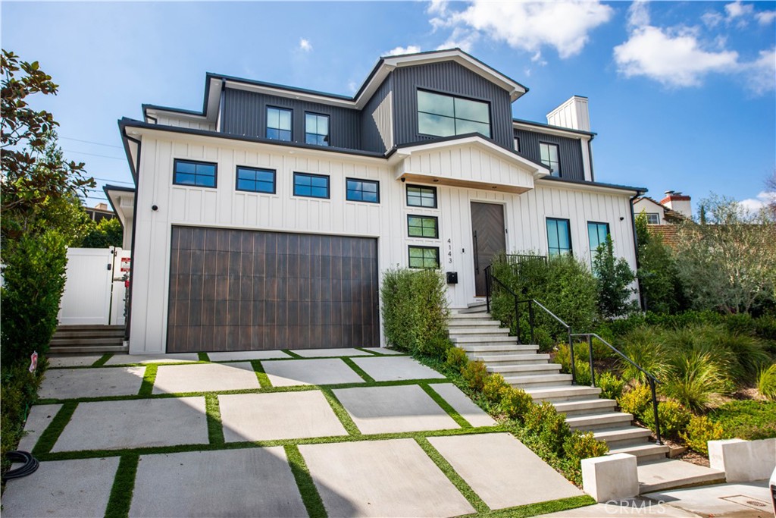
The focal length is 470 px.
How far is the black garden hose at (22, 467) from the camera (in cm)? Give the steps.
Opposite edges: (6, 460), (38, 460)
Physical span ≈ 30.0 cm
Span in the image = 38 - 6 = 32 px
Distance from the camera = focal length × physical span / span in the image = 470 × 30.0 / 32 = 440.6 cm
